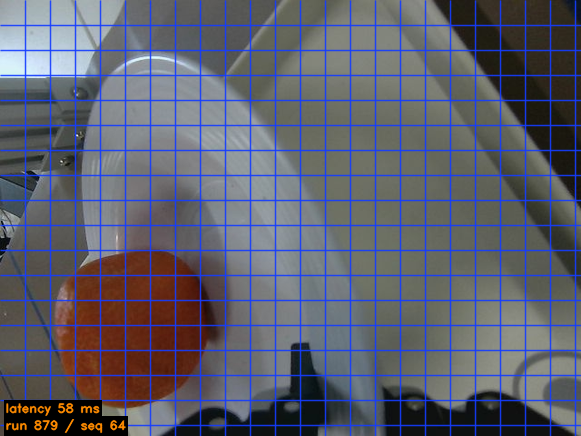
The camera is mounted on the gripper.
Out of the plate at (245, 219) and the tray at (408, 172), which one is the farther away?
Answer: plate
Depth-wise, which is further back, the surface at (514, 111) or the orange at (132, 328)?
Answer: orange at (132, 328)
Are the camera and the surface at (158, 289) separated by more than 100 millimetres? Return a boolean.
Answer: True
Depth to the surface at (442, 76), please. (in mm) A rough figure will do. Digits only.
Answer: 139
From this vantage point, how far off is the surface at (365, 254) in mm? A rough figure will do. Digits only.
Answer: 173
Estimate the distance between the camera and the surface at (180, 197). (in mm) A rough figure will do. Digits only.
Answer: 199
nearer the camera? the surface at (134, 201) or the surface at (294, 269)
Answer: surface at (294, 269)
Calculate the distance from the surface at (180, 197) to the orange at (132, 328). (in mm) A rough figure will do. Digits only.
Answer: 62
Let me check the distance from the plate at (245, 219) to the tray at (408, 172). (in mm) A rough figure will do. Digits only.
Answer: 68
